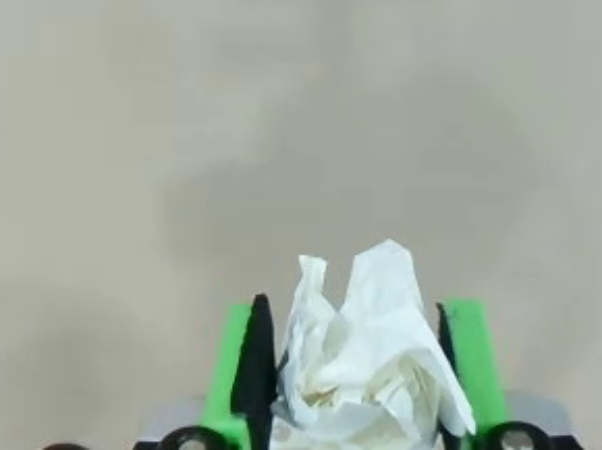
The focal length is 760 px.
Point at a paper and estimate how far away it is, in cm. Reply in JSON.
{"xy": [368, 382], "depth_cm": 12.4}
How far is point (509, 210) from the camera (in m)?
0.321
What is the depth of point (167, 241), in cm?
30.8
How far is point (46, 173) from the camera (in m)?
0.300
